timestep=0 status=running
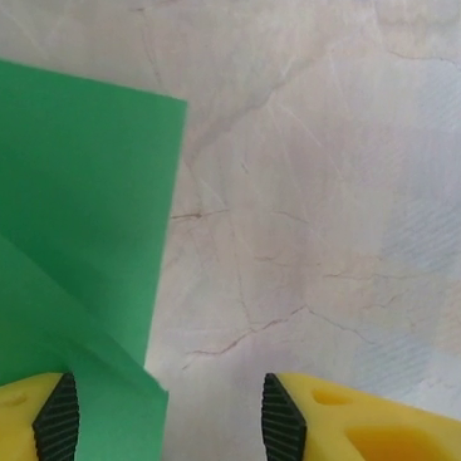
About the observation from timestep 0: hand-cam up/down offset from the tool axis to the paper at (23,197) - up: 3.0 cm
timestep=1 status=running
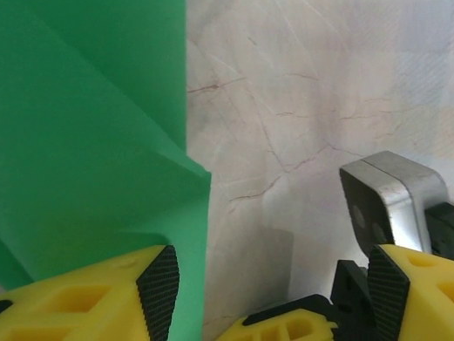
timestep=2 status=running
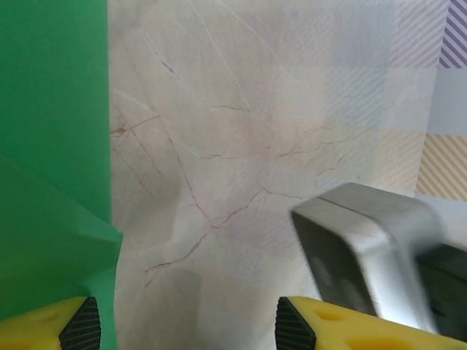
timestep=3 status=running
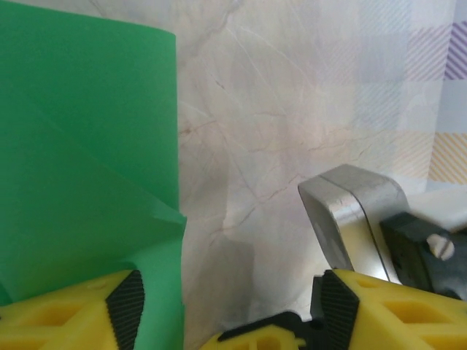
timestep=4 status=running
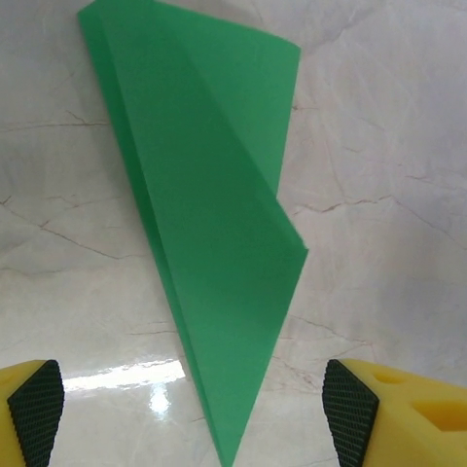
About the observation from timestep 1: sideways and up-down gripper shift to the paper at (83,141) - left: 4.6 cm, then up: 3.4 cm
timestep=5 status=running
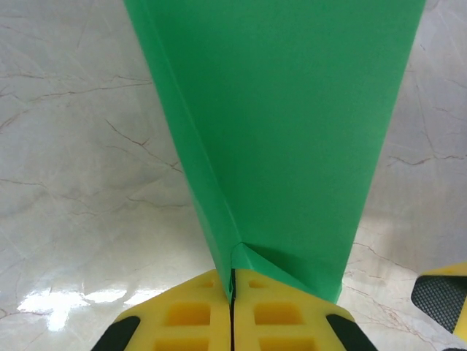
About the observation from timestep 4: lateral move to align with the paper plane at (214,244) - right: 1.0 cm
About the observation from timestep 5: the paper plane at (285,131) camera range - 13.1 cm
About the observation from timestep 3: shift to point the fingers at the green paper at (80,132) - left: 4.0 cm, then up: 5.0 cm
